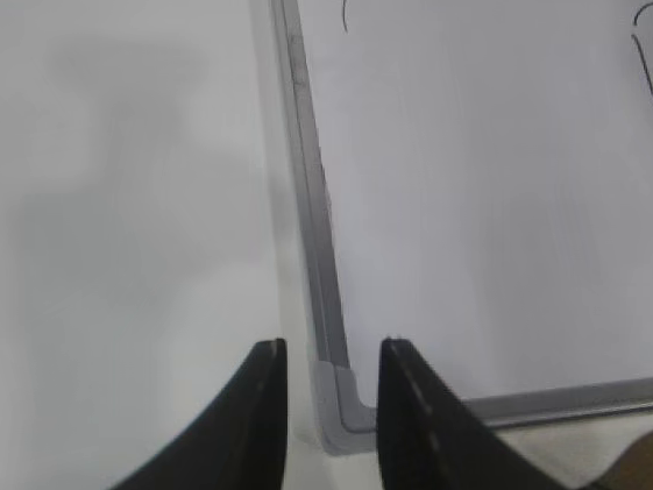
Q1. How far back from the lens is the surface at <630, 36>? [centimetres]
A1. Roughly 41.6 centimeters

Q2. What depth does the camera see the surface at <598, 63> at? [centimetres]
A2. Roughly 40.6 centimeters

Q3. camera to the surface at <492, 271> distance pls
[centimetres]
A3. Roughly 34.6 centimeters

